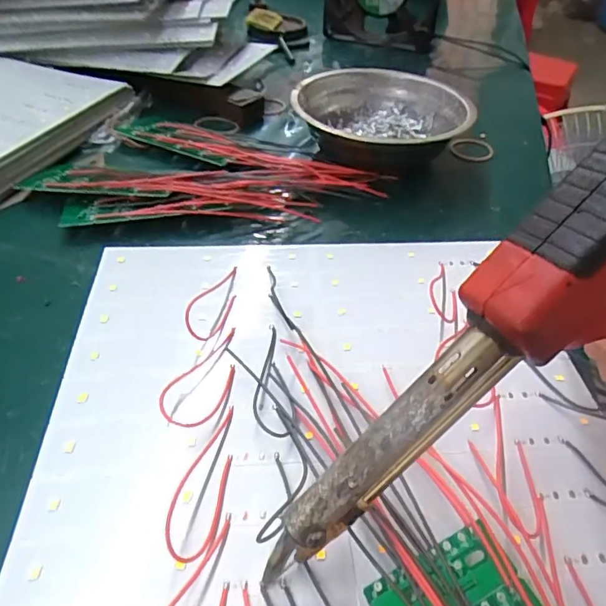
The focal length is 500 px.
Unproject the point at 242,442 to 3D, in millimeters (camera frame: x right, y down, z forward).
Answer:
(-25, 57, 202)

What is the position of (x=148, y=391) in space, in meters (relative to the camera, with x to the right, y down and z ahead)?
(-0.068, 0.039, 0.219)

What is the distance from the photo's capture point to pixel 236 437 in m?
0.203

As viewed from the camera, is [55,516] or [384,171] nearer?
[55,516]

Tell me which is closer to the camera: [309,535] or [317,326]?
[309,535]

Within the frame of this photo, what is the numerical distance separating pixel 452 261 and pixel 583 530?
0.153 meters

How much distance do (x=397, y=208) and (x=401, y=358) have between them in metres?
0.124

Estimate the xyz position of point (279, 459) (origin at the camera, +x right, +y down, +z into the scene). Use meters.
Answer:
(-0.009, 0.062, 0.198)

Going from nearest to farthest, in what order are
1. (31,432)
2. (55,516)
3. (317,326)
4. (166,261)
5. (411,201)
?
(55,516), (31,432), (317,326), (166,261), (411,201)

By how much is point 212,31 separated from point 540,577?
16.97 inches

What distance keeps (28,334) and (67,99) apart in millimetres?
231

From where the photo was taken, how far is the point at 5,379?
0.222 meters

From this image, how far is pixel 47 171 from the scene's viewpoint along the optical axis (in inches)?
13.39

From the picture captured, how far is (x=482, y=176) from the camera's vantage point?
0.369 meters

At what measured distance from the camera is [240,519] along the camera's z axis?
0.182 meters

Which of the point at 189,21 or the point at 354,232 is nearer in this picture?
the point at 354,232

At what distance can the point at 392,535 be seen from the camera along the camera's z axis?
6.76 inches

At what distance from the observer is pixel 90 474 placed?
0.630 ft

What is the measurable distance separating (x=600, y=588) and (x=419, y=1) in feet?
1.759

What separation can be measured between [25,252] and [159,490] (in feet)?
0.567

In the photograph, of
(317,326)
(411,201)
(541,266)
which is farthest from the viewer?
(411,201)

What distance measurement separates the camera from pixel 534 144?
0.389 m

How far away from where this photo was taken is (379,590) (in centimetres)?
16.4
